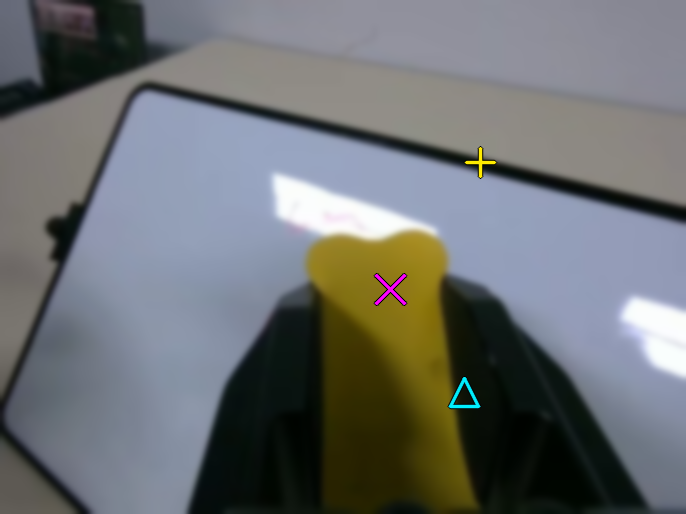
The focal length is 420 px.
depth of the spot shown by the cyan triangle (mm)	81
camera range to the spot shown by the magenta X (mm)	98
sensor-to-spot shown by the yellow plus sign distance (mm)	146
